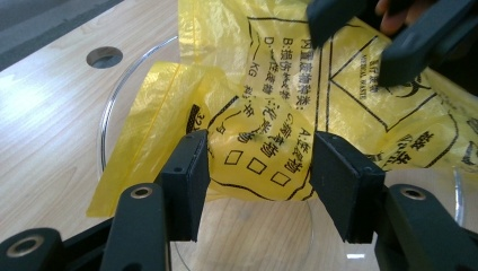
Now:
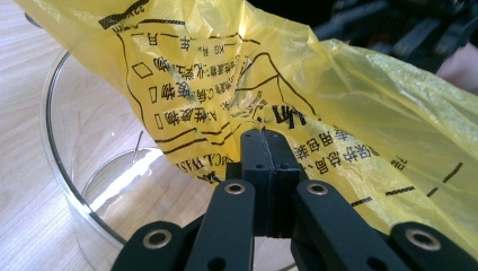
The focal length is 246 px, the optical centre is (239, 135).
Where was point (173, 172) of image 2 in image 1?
hidden
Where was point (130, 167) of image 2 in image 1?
hidden
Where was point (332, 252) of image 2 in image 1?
on the gripper
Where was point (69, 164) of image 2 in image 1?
hidden
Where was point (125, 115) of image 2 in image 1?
hidden
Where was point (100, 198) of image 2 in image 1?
hidden
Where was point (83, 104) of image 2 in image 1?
hidden
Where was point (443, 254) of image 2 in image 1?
on the gripper
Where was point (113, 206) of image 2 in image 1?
hidden
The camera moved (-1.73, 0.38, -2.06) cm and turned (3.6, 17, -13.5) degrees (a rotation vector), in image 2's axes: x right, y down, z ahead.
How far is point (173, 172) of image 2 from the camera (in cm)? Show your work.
In image 1: hidden, so can't triangulate
Depth by eye ≈ 27.6 cm
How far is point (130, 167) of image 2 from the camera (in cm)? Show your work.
In image 1: hidden, so can't triangulate
Depth by eye ≈ 25.5 cm
